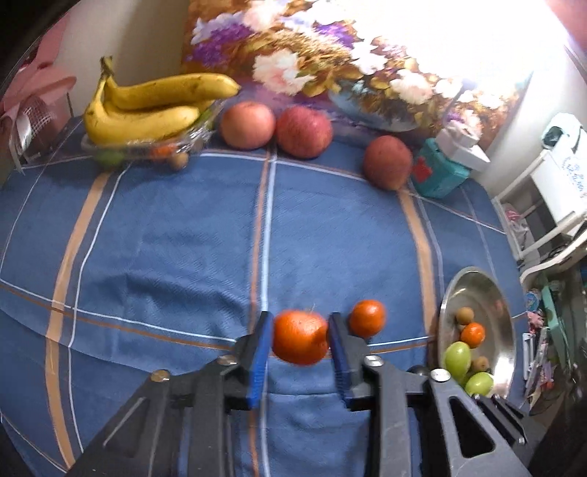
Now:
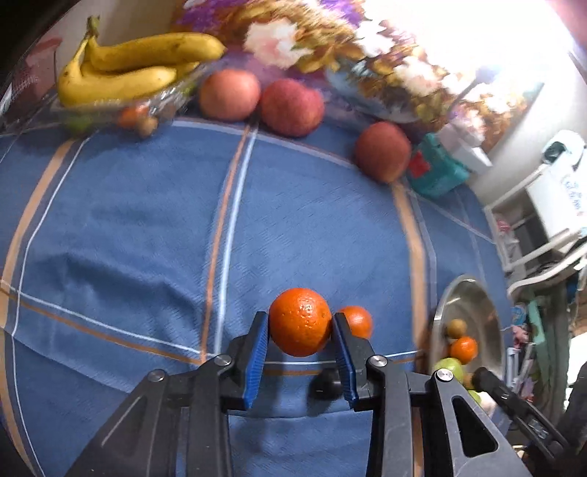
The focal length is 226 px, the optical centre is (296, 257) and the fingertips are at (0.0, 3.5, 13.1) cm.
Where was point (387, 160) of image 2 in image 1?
[391, 170]
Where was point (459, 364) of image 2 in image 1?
[468, 348]
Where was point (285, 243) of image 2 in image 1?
[311, 252]
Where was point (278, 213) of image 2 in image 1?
[303, 228]
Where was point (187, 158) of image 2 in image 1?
[220, 186]
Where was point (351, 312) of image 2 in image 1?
[367, 305]
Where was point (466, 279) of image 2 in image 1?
[470, 271]
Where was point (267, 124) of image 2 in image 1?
[284, 150]
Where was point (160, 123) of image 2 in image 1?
[190, 156]
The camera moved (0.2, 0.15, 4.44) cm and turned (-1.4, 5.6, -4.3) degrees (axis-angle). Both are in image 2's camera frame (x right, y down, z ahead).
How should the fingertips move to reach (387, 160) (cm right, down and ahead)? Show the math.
In image 1: (391, 170)
Lens distortion: too large to triangulate
Depth ≈ 24.2 cm
Right of the camera ≈ 11.1 cm
Down from the camera ≈ -11.9 cm
Offset = (right, down, depth) − fingertips = (11.1, -11.9, 24.2) − (0.0, 3.5, 13.1) = (11.1, -15.4, 11.1) cm
Between the fingers? no
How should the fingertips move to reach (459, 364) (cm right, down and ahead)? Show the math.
In image 1: (468, 348)
Lens distortion: large, but it has little effect on this depth
Without the rotation = (468, 348) rotated by (1.4, -5.6, 4.3) degrees = (428, 347)
Disparity in x = 428 − 459 = -31 px
Pixels from centre = 428 − 296 = 132 px
Depth = (focal length × move right − pixels from centre × move ahead) ÷ disparity = (226 × 0.2 − 132 × 4.44) ÷ (-31) = (45.2 − 586.08) ÷ (-31) = -540.88 ÷ (-31) = 17.4 cm
Right of the camera ≈ 17.4 cm
Down from the camera ≈ 11.3 cm
Offset = (right, down, depth) − fingertips = (17.4, 11.3, 17.4) − (0.0, 3.5, 13.1) = (17.4, 7.8, 4.3) cm
Between the fingers? no
